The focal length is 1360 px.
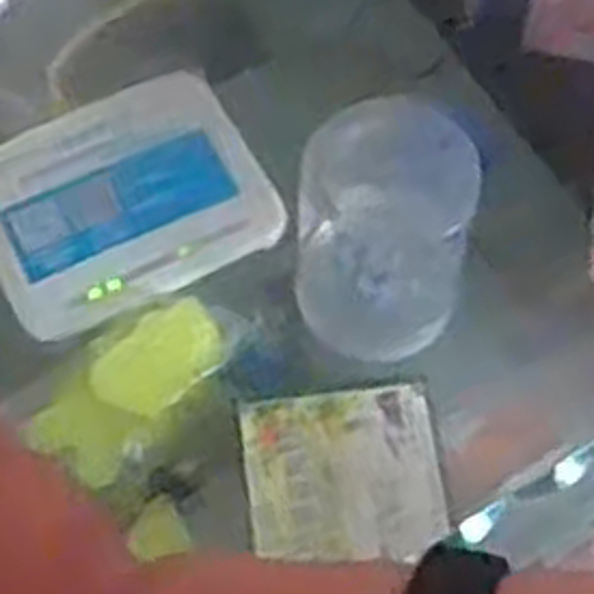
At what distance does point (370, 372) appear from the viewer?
2.395ft

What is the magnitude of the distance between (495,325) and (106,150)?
23.3 cm

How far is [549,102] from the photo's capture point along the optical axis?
81.1 cm

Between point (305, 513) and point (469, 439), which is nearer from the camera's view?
point (305, 513)

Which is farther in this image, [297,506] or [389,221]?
[389,221]

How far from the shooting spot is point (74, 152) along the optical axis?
73.4cm

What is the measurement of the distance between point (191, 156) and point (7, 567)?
39.5 centimetres

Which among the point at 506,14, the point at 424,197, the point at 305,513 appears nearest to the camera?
the point at 305,513

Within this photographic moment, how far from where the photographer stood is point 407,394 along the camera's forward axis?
666 mm

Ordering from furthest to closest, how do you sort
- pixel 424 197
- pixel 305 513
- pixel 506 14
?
1. pixel 506 14
2. pixel 424 197
3. pixel 305 513

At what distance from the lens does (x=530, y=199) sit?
73.7 centimetres

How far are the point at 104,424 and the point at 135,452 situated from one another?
2.0 cm

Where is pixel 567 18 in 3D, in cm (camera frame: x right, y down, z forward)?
(14.7, -15.2, 73.3)

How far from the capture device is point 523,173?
736mm

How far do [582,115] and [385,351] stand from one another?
0.197 metres

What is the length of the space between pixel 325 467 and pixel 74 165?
217 mm

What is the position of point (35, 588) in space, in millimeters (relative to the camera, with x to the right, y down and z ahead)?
(-69, 77, 372)

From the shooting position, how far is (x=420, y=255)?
71.0 cm

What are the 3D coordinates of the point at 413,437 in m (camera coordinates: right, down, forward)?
(0.056, 0.066, 0.652)

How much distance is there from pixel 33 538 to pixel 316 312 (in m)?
0.357

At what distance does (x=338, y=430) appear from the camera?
0.656 metres

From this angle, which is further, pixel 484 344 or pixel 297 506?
pixel 484 344

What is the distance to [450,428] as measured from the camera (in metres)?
0.763
